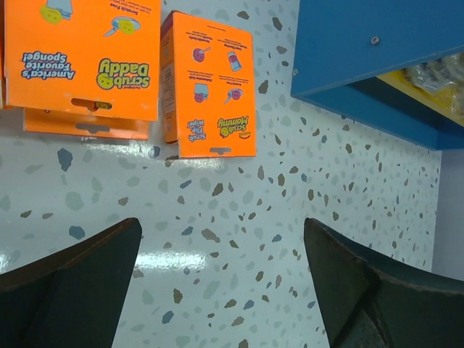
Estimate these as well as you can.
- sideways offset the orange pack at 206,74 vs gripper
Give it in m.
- 0.023 m to the left
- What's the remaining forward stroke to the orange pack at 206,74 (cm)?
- 21.0 cm
